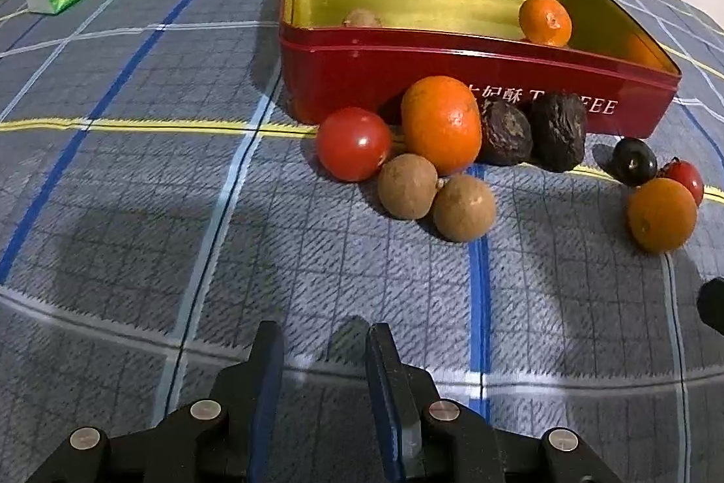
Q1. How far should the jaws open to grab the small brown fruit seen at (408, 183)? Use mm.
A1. roughly 22 mm

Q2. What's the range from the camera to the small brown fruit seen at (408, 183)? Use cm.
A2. 14.3 cm, roughly.

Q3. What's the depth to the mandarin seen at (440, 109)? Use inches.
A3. I'd estimate 5.7 in.

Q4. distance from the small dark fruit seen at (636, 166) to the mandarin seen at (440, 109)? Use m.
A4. My estimate is 0.116 m.

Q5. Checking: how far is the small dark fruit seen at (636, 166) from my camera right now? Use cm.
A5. I'd estimate 15.6 cm.

